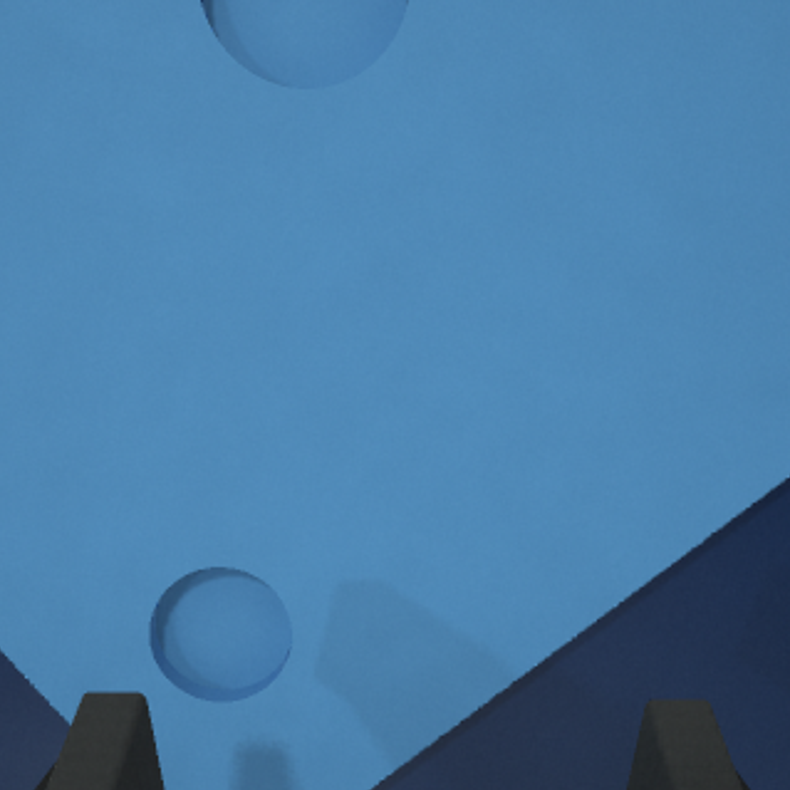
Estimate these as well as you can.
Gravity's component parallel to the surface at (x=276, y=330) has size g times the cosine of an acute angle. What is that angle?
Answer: about 90 deg
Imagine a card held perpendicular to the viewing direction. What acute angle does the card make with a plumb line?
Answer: about 84 deg
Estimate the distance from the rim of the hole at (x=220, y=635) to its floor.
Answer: about 0.5 centimeters
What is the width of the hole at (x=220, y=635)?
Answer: about 2.5 centimeters
